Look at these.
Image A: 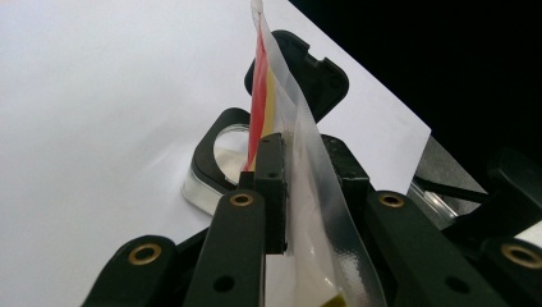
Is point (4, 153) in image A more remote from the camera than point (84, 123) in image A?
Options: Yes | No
No
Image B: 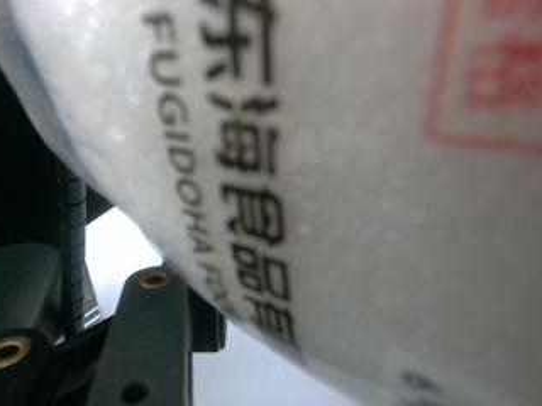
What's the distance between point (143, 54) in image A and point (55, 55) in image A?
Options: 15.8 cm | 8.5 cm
8.5 cm
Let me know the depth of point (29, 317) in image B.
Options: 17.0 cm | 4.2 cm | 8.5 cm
17.0 cm
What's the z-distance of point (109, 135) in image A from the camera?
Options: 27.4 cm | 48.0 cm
27.4 cm
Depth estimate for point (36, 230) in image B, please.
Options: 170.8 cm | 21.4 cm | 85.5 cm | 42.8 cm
21.4 cm
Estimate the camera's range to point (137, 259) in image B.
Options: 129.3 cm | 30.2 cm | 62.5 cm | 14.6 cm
30.2 cm
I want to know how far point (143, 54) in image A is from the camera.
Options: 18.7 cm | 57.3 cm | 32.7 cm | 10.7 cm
32.7 cm
